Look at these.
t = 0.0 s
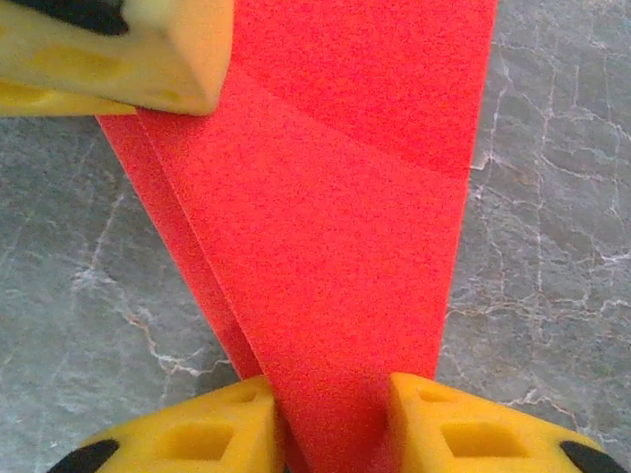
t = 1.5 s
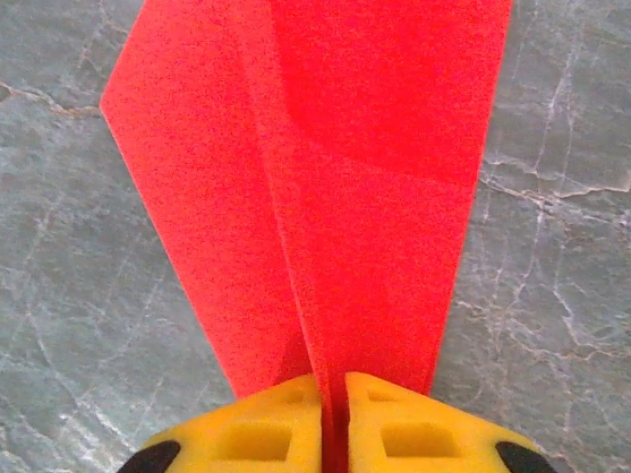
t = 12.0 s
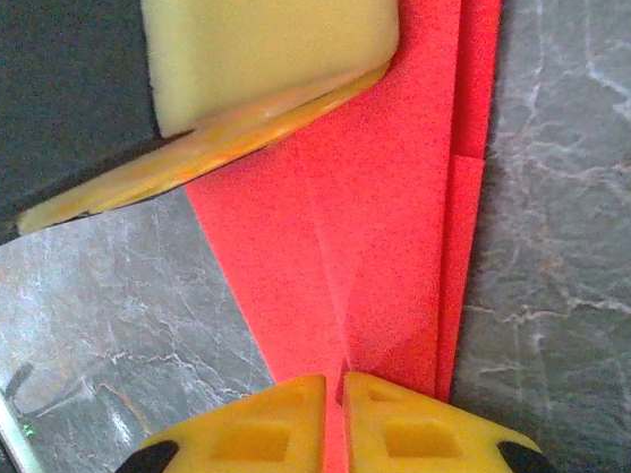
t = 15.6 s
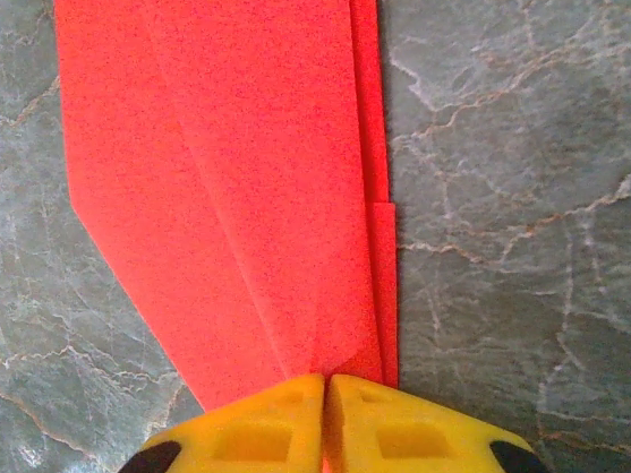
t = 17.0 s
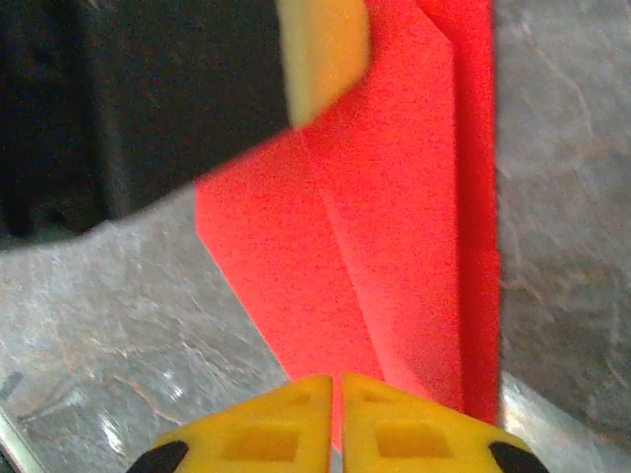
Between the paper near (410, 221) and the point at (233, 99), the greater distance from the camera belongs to the paper near (410, 221).
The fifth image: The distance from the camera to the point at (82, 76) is 6.4 cm.
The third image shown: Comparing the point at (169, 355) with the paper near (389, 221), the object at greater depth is the point at (169, 355).
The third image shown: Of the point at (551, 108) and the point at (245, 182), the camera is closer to the point at (551, 108).
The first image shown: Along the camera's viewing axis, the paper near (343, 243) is 8.5 cm out.
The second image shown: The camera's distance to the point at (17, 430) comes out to 10.2 cm.
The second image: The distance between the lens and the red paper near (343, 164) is 9.9 cm.
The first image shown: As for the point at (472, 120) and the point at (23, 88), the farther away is the point at (472, 120).
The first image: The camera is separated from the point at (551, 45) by 12.3 cm.
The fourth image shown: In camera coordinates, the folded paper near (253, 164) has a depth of 8.7 cm.
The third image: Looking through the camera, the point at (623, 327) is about 6.0 cm away.
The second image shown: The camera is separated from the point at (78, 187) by 11.3 cm.
